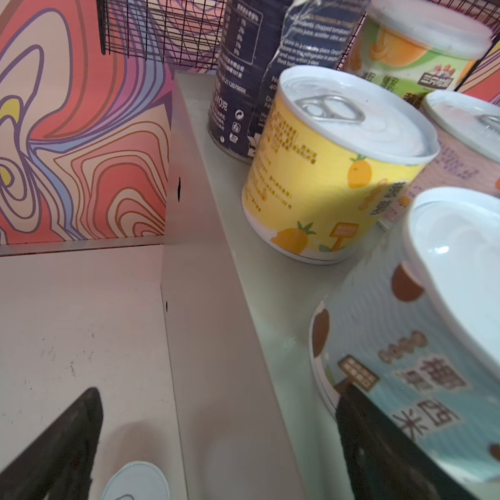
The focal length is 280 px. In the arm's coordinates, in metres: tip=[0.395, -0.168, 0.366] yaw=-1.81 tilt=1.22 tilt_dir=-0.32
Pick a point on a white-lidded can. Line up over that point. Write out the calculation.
White-lidded can: pixel (468, 323)
Spot straight below the gripper: (159, 487)
Error right in the picture ≈ 0.044 m
Error up in the picture ≈ 0.004 m
Picture right, in the arm's axes = (cos(yaw), sin(yaw)) = (cos(-1.81), sin(-1.81)) = (-0.237, -0.972)
Picture up, in the arm's axes = (-sin(yaw), cos(yaw)) = (0.972, -0.237)
Move = error right × picture right + error up × picture up = 0.044 × (-0.237, -0.972) + 0.004 × (0.972, -0.237) = (-0.007, -0.044) m
Goal = tip + move = (0.395, -0.168) + (-0.007, -0.044) = (0.388, -0.212) m
Distance to move = √((-0.007)² + (-0.044)²) = 0.045 m
Already lined up (within 0.02 m)? 0.045 ≥ 0.02, so no
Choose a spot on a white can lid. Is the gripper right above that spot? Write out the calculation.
White can lid: pixel (357, 113)
Spot straight below the gripper: (159, 487)
Error right in the picture ≈ 0.050 m
Error up in the picture ≈ 0.098 m
Picture right, in the arm's axes = (cos(yaw), sin(yaw)) = (cos(-1.81), sin(-1.81)) = (-0.237, -0.972)
Picture up, in the arm's axes = (-sin(yaw), cos(yaw)) = (0.972, -0.237)
Move = error right × picture right + error up × picture up = 0.050 × (-0.237, -0.972) + 0.098 × (0.972, -0.237) = (0.083, -0.072) m
Goal = tip + move = (0.395, -0.168) + (0.083, -0.072) = (0.478, -0.240) m
Distance to move = √(0.083² + (-0.072)²) = 0.110 m
Lined up (within 0.02 m)? 0.110 ≥ 0.02, so no
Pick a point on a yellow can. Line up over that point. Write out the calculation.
Yellow can: pixel (346, 146)
Spot straight below the gripper: (159, 487)
Error right in the picture ≈ 0.036 m
Error up in the picture ≈ 0.068 m
Picture right, in the arm's axes = (cos(yaw), sin(yaw)) = (cos(-1.81), sin(-1.81)) = (-0.237, -0.972)
Picture up, in the arm's axes = (-sin(yaw), cos(yaw)) = (0.972, -0.237)
Move = error right × picture right + error up × picture up = 0.036 × (-0.237, -0.972) + 0.068 × (0.972, -0.237) = (0.058, -0.051) m
Goal = tip + move = (0.395, -0.168) + (0.058, -0.051) = (0.453, -0.219) m
Distance to move = √(0.058² + (-0.051)²) = 0.077 m
Already lined up (within 0.02 m)? 0.077 ≥ 0.02, so no
